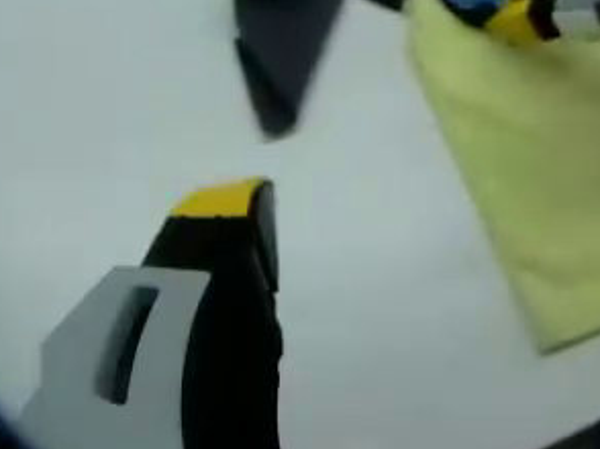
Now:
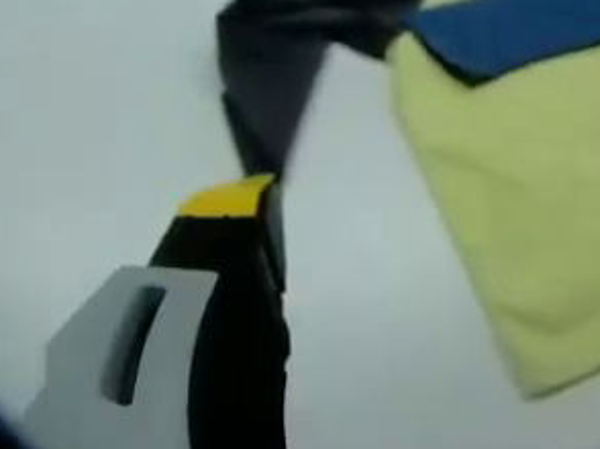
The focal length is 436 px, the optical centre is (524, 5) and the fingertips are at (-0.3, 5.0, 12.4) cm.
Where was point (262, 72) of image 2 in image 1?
[277, 18]
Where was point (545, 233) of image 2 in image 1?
[560, 187]
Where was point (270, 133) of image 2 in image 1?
[284, 78]
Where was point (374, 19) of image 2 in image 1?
out of view
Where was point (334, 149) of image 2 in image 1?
[350, 94]
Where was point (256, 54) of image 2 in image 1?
out of view
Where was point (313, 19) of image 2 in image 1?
out of view
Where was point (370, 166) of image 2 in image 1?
[386, 112]
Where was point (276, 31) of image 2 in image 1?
out of view
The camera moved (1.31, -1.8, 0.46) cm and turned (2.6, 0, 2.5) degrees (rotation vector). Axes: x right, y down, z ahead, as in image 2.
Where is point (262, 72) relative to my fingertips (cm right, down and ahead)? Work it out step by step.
Same point in image 1: (277, 18)
Lens distortion: too large to triangulate
Estimated depth: about 27.3 cm
Right of the camera: about -19.1 cm
Down from the camera: about 4.9 cm
From the fingertips = (right, down, depth) - fingertips = (-19.1, 4.9, 27.3) - (-0.3, 5.0, 12.4) = (-18.8, -0.1, 14.9) cm
Between the fingers? no
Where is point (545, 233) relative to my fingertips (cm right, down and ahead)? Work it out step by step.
Same point in image 1: (560, 187)
Lens distortion: too large to triangulate
Estimated depth: about 22.6 cm
Right of the camera: about 1.2 cm
Down from the camera: about 13.1 cm
From the fingertips = (right, down, depth) - fingertips = (1.2, 13.1, 22.6) - (-0.3, 5.0, 12.4) = (1.5, 8.1, 10.2) cm
Between the fingers? no
